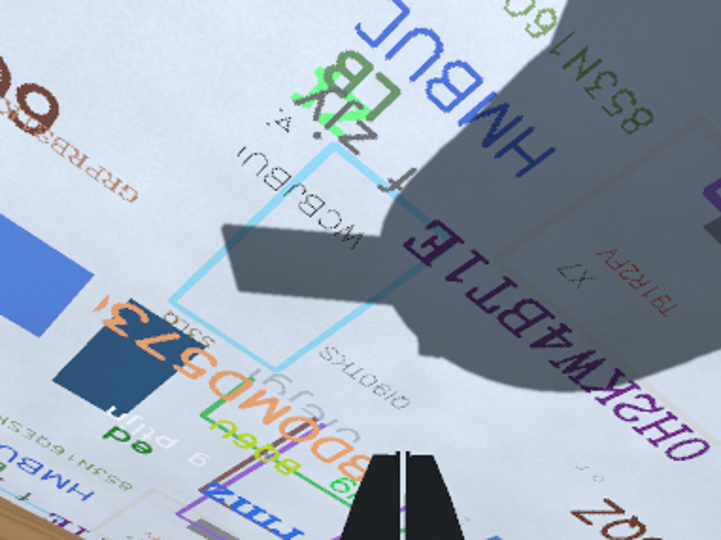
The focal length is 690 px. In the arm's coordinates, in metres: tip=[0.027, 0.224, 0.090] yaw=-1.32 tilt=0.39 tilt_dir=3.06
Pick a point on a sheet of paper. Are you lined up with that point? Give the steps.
Sheet of paper: pixel (438, 165)
Spot straight below the gripper: (426, 322)
Offset right in the picture ~ 0.002 m
Offset up in the picture ~ 0.040 m
Picture right, in the arm's axes = (cos(yaw), sin(yaw)) = (cos(-1.32), sin(-1.32)) = (0.248, -0.969)
Picture up, in the arm's axes = (-sin(yaw), cos(yaw)) = (0.969, 0.248)
Move = offset right * picture right + offset up * picture up = 0.002 * (0.248, -0.969) + 0.040 * (0.969, 0.248) = (0.039, 0.008) m
Target = tip + move = (0.027, 0.224) + (0.039, 0.008) = (0.066, 0.232) m
Length of the move = sqrt(0.039**2 + 0.008**2) = 0.040 m
Lined up (within 0.02 m)? 0.040 >= 0.02, so no
